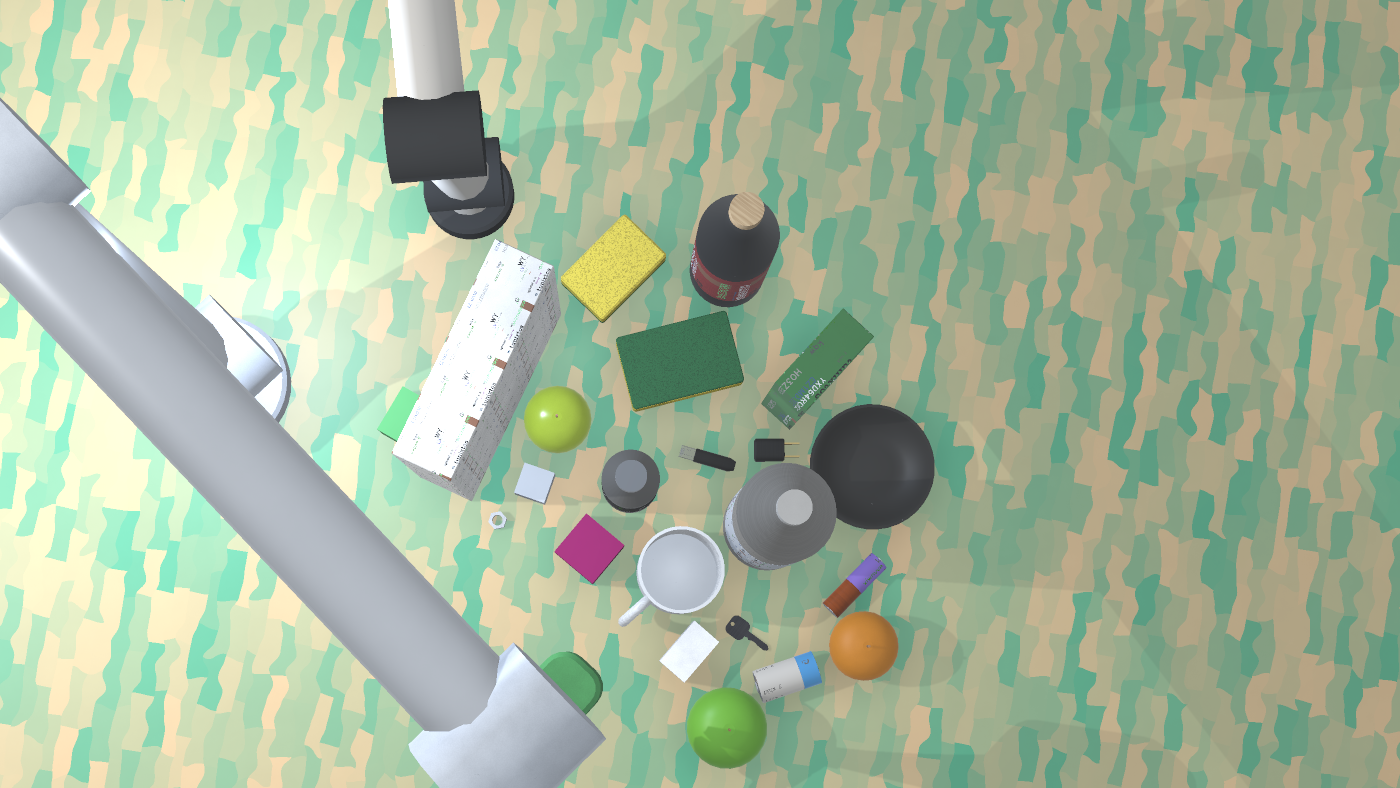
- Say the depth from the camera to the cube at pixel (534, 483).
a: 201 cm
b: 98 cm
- a: 201 cm
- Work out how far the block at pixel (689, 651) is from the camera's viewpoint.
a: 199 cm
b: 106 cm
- a: 199 cm
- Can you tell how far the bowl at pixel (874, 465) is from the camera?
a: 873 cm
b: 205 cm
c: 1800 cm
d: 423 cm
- b: 205 cm
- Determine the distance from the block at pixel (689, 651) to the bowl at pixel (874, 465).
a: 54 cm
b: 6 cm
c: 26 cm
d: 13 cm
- c: 26 cm
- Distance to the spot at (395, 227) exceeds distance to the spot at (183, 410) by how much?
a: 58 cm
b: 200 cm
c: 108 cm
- a: 58 cm
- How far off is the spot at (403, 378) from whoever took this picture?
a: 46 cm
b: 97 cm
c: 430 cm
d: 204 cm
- d: 204 cm
